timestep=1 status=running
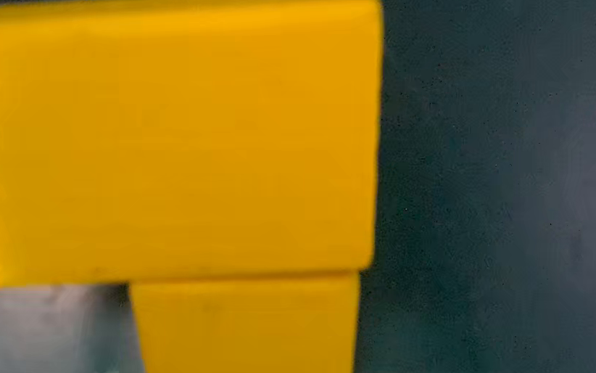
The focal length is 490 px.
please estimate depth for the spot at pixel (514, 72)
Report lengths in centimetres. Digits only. 6.8
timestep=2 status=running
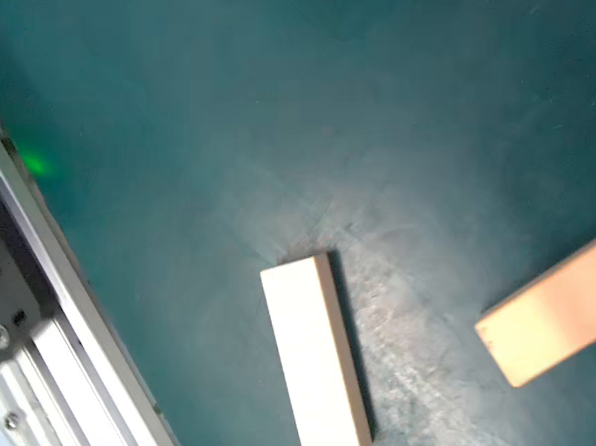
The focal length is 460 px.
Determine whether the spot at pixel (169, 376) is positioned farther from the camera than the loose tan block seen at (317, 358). Yes
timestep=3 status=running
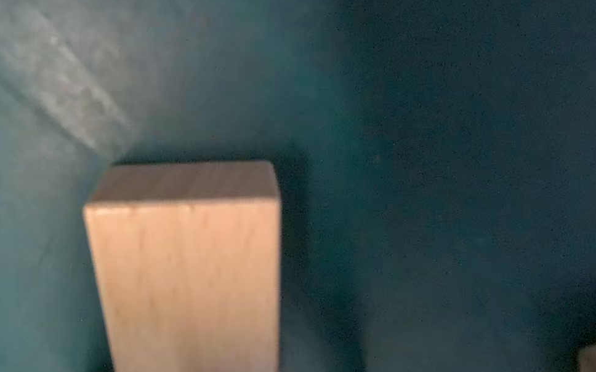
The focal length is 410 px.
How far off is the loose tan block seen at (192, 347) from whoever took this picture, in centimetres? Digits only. 6.7
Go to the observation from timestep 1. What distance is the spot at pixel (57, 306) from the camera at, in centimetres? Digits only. 7.7
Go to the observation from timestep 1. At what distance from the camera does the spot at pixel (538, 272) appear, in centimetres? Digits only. 8.0
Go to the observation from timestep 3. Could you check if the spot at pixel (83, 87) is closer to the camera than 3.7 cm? No
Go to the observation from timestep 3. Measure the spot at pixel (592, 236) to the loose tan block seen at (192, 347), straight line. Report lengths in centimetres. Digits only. 7.7
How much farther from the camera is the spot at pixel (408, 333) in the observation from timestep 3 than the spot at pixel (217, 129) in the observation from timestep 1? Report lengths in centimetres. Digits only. 4.3
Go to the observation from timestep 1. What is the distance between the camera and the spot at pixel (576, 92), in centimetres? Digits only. 7.0
